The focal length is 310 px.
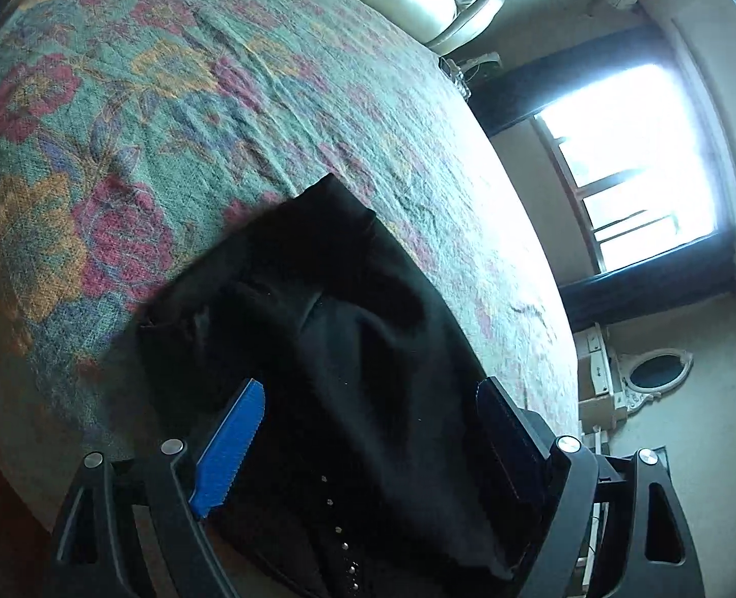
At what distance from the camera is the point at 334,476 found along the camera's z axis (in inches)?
5.68

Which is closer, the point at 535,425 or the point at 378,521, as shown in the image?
the point at 535,425

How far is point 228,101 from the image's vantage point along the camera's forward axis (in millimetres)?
180

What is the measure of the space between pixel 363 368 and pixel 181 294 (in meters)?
0.110

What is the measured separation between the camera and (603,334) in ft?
8.084

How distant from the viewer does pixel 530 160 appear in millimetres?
2445

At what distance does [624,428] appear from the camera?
1.790 meters

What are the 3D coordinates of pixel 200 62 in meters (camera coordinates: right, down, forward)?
(-0.130, -0.183, 0.165)

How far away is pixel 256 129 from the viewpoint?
0.196 m

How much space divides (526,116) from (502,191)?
6.445 ft

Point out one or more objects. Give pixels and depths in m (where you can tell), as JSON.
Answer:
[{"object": "flowered bedspread", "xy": [130, 126], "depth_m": 0.116}, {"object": "bright window", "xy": [639, 161]}]

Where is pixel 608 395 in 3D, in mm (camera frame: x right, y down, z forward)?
(1872, 749, 1822)

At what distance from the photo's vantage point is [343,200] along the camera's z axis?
0.199 m

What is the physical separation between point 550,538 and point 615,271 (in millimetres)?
3373

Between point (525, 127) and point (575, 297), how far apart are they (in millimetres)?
1723

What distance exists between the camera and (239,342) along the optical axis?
0.136m

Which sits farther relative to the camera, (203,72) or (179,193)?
(203,72)

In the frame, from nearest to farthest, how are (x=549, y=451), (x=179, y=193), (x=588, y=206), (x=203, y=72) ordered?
(x=549, y=451)
(x=179, y=193)
(x=203, y=72)
(x=588, y=206)
